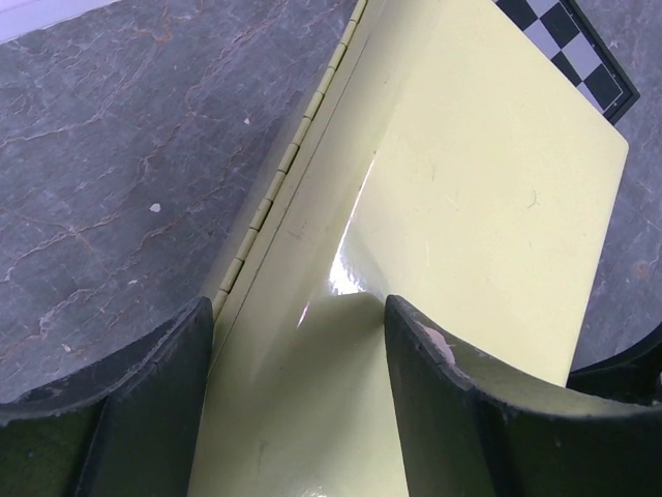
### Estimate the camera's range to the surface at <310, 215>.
~14.7 cm

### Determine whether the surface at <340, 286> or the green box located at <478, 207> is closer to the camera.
The surface at <340, 286>

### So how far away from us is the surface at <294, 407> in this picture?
~13.3 cm

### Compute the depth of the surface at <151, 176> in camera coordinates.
~31.6 cm

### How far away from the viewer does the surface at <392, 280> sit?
~15.3 cm

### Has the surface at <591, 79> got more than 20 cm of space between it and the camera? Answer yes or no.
Yes

